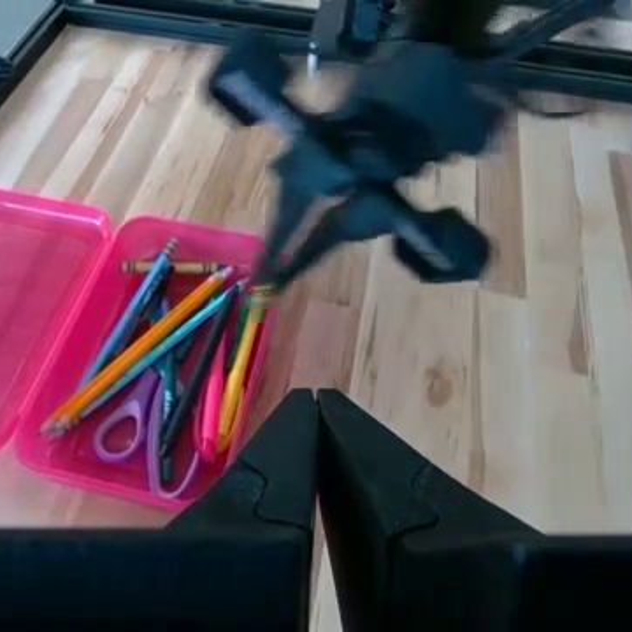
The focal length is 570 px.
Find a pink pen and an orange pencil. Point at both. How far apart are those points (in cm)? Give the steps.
Pink pen: pixel (216, 380), depth: about 42.3 cm
Orange pencil: pixel (64, 418), depth: about 40.4 cm
Offset in the image plane: about 11.0 cm
Depth offset = 42.3 - 40.4 = 1.9 cm
Straight-line distance = sqrt(offset in the image plane^2 + depth offset^2) = sqrt(11.0^2 + 1.9^2) = 11.2 cm
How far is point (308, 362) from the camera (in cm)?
44.4
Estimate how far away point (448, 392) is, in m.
0.432
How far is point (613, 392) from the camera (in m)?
0.435
